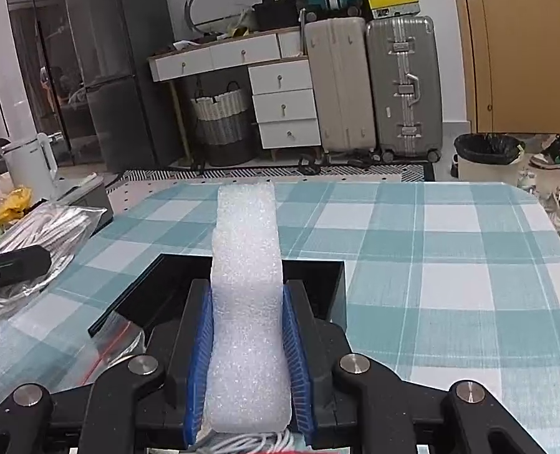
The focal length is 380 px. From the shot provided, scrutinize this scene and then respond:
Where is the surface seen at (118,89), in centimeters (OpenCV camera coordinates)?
(-104.1, -89.0, 221.7)

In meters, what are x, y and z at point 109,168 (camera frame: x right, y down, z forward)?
(-1.239, -0.417, 2.574)

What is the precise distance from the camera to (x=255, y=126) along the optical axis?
2.240 m

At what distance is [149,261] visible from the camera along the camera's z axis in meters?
0.497

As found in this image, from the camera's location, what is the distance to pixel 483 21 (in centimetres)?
177.9

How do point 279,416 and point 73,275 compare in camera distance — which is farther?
point 73,275

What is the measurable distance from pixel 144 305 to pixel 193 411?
0.900ft

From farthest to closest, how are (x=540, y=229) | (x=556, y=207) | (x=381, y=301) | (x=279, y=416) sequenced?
(x=556, y=207)
(x=540, y=229)
(x=381, y=301)
(x=279, y=416)

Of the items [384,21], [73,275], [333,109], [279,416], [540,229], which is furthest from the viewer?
[333,109]

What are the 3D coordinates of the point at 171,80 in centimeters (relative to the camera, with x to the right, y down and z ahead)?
(-66.1, -90.7, 217.8)

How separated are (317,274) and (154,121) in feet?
7.453

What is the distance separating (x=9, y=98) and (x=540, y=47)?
4125 mm

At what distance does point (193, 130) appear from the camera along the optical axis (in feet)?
7.998

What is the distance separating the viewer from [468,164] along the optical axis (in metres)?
1.133

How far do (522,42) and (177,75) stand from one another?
2.111m

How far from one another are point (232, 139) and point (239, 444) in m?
2.085

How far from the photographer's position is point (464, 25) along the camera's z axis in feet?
6.017

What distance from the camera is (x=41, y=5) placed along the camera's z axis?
2.122 m

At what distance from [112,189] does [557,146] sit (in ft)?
8.434

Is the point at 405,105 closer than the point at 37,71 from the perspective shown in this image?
Yes

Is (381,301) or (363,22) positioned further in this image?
(363,22)

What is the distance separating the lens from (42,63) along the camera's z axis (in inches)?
94.68

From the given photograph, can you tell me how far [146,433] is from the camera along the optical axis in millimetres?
66
